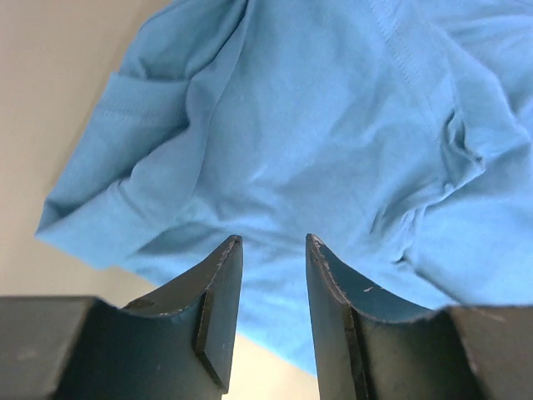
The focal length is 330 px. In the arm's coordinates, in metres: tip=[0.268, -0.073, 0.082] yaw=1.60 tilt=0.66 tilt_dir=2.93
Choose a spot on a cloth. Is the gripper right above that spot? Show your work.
Cloth: at (365, 124)
Where the gripper would land: (256, 207)
Offset right in the image ~ 0.070 m
Offset up in the image ~ 0.051 m
Image right, in the arm's axes = (cos(yaw), sin(yaw)) = (cos(1.60), sin(1.60)) = (-0.029, 1.000)
Image up, in the arm's axes = (-sin(yaw), cos(yaw)) = (-1.000, -0.029)
Move = offset right * image right + offset up * image up = 0.070 * (-0.029, 1.000) + 0.051 * (-1.000, -0.029) = (-0.053, 0.069) m
Goal = tip + move = (0.268, -0.073) + (-0.053, 0.069) = (0.215, -0.004) m
Length of the move = sqrt((-0.053)**2 + 0.069**2) = 0.087 m
Lined up (within 0.02 m)? 0.087 >= 0.02, so no
